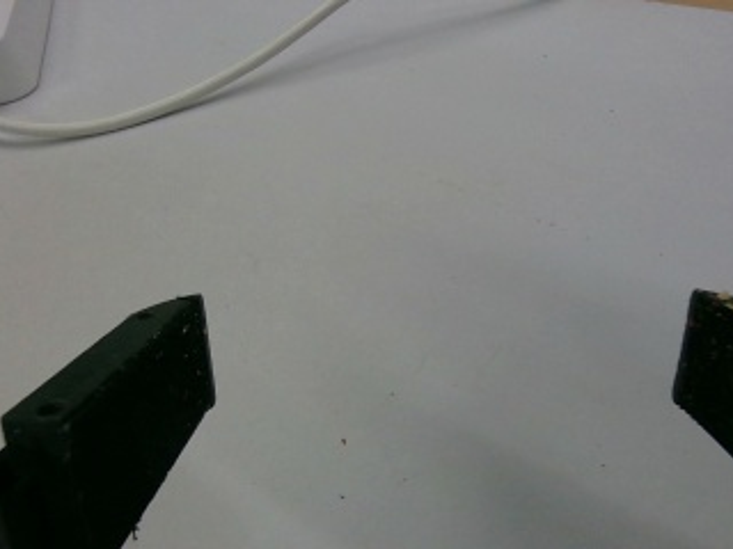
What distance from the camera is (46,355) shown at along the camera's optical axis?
0.578 ft

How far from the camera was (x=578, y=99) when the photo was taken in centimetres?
24.8

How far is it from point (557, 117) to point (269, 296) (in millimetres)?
164

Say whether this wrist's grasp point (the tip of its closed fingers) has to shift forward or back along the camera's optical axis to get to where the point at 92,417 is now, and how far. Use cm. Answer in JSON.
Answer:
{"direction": "back", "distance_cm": 4.9}

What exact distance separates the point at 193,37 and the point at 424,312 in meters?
0.27

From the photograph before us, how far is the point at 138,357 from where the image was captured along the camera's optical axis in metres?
0.07

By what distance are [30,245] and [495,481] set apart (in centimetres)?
20.4

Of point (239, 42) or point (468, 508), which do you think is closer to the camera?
point (468, 508)

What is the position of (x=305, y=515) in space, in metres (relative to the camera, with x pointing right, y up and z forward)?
(-0.016, -0.065, 0.134)

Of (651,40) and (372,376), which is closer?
(372,376)

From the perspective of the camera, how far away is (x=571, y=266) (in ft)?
0.59

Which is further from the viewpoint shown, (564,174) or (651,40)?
(651,40)

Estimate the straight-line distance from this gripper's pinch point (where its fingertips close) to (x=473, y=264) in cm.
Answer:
7.7

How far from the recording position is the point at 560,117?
0.782 ft

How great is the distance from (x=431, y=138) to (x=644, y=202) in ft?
0.32

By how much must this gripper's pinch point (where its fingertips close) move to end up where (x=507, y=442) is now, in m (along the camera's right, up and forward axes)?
(0.025, -0.042, 0.028)

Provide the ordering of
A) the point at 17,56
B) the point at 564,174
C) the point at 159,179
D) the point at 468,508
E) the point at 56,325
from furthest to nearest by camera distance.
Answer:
1. the point at 17,56
2. the point at 159,179
3. the point at 564,174
4. the point at 56,325
5. the point at 468,508

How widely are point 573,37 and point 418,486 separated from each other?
276 mm

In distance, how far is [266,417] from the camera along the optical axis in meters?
0.15

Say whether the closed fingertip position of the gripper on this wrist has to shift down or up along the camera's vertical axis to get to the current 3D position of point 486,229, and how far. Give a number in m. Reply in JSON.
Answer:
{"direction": "up", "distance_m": 0.024}

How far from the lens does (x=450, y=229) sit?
0.20m

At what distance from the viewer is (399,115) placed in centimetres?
25.2

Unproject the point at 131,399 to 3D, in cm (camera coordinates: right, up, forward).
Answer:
(-3.2, -1.7, 7.0)

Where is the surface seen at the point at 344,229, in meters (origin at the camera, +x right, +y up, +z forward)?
(-0.008, 0.018, 0.202)

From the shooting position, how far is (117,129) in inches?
10.50

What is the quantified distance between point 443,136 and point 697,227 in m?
0.12

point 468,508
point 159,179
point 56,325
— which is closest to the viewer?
point 468,508
